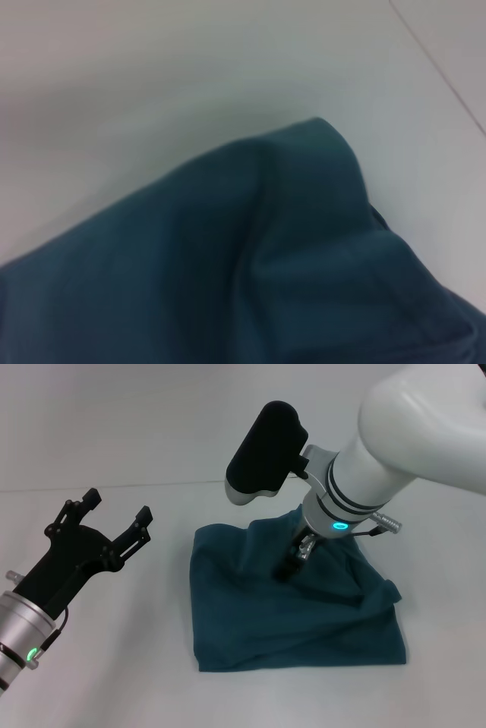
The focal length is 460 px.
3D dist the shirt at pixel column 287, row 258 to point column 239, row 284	28 millimetres
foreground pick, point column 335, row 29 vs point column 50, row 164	point column 50, row 164
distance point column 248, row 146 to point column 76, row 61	117 millimetres
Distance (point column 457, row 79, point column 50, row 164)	308 millimetres
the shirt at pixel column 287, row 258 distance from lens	237 millimetres
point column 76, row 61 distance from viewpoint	280 millimetres
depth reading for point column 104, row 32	291 millimetres
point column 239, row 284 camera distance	235 millimetres
